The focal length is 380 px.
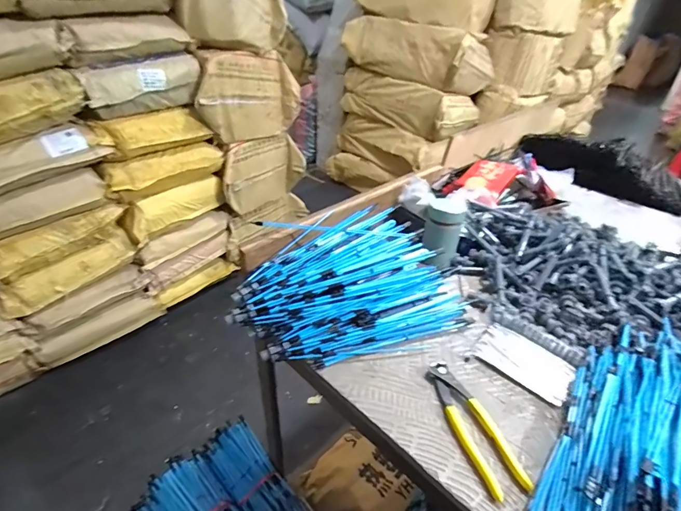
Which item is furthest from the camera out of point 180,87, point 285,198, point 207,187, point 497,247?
point 285,198

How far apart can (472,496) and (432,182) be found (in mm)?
618

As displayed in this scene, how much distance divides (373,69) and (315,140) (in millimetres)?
619

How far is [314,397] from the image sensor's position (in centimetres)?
129.9

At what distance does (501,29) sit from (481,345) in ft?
6.694

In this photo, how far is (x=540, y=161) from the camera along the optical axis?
0.996 metres

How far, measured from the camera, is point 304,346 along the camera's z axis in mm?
509

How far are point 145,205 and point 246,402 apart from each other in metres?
0.765

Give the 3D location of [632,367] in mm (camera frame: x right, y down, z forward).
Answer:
(360, 138, 473)

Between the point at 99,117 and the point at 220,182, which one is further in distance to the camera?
the point at 220,182

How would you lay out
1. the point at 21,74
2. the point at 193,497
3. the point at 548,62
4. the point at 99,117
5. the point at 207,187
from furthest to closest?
the point at 548,62
the point at 207,187
the point at 99,117
the point at 21,74
the point at 193,497

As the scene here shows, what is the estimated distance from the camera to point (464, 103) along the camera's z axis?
2009 millimetres

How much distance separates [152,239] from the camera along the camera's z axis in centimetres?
140.7

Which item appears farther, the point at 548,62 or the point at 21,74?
the point at 548,62

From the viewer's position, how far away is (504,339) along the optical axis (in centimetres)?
57.2

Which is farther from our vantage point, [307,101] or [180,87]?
[307,101]

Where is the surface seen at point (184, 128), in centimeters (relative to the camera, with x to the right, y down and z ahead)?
(-54.3, -44.2, 133.7)

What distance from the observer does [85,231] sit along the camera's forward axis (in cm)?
123.7

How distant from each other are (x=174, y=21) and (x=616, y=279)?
144.4 centimetres

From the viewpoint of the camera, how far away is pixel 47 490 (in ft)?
3.497

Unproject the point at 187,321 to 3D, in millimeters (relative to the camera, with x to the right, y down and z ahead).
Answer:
(-608, 261, 1519)

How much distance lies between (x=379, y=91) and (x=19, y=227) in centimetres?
176.7

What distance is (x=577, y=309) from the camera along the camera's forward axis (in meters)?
0.589
